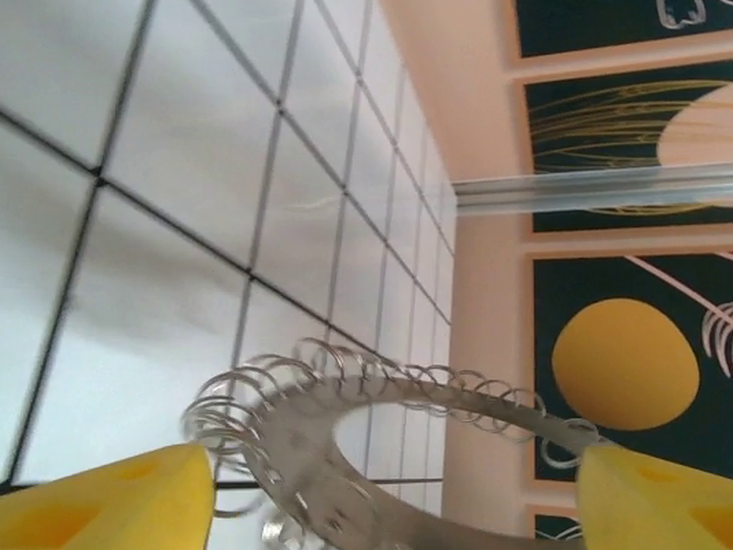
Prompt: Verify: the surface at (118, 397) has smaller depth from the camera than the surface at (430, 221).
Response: yes

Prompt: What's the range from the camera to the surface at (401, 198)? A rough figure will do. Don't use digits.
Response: fifty-three centimetres

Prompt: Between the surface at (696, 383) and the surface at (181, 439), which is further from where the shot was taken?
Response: the surface at (696, 383)

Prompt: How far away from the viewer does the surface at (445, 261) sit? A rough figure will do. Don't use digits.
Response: seventy-two centimetres

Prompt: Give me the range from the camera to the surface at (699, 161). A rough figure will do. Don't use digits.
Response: seventy-two centimetres

